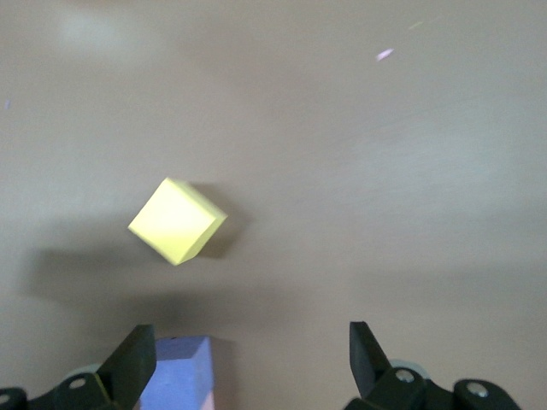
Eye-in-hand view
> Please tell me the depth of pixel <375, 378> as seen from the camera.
Pixel <375, 378> sits about 0.113 metres away.
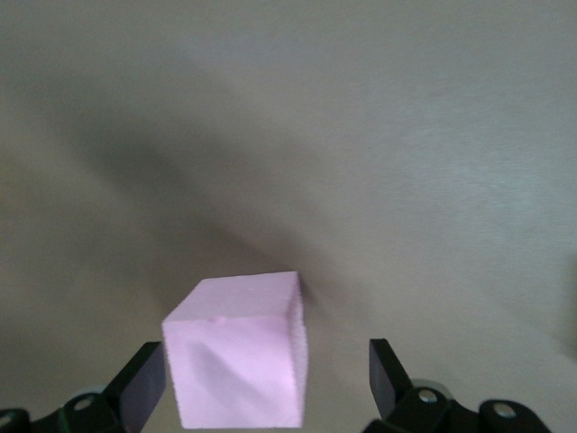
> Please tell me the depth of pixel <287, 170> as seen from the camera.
Pixel <287, 170> sits about 0.205 metres away.
